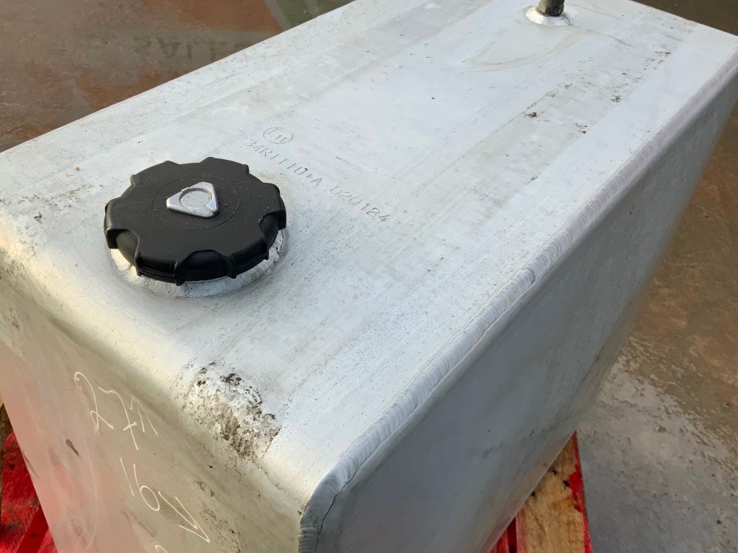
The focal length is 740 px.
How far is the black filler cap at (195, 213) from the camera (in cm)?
42.0
